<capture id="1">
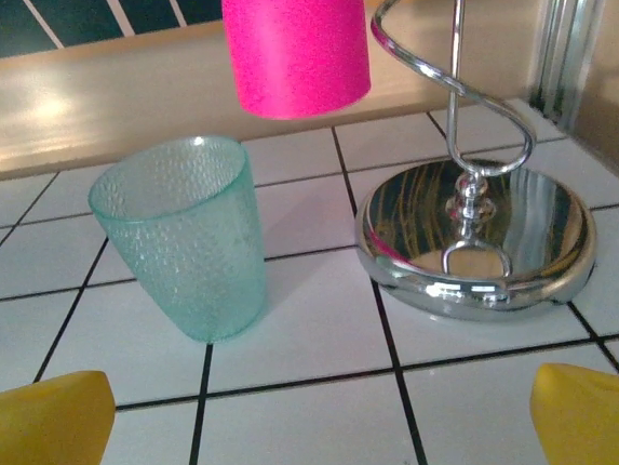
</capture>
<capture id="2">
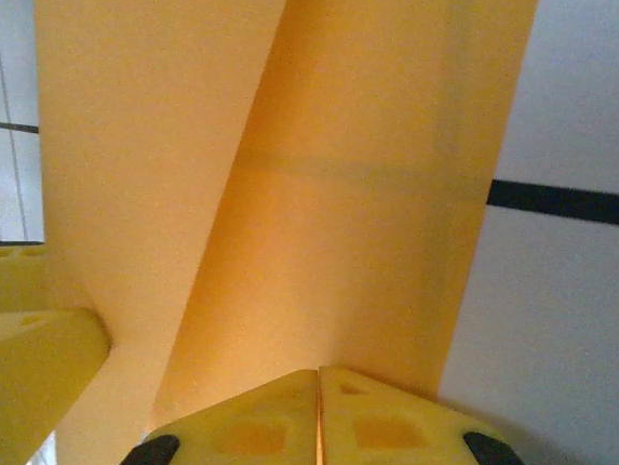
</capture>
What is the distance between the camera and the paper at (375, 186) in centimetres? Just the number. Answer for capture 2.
7.8
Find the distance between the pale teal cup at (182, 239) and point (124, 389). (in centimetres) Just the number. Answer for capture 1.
10.1
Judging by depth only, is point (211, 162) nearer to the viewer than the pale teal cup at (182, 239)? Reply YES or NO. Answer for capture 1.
NO
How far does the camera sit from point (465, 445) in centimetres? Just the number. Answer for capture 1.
18.1
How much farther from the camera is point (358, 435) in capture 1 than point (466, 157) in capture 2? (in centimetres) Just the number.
12.5
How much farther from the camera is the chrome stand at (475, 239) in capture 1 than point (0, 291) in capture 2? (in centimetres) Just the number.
11.8
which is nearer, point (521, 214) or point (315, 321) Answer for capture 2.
point (521, 214)
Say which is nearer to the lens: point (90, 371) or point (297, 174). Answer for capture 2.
point (297, 174)
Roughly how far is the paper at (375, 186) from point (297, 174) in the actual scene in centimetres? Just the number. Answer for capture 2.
2.0
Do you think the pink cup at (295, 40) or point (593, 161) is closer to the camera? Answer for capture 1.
pink cup at (295, 40)
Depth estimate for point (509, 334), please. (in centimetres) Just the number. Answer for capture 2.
6.5
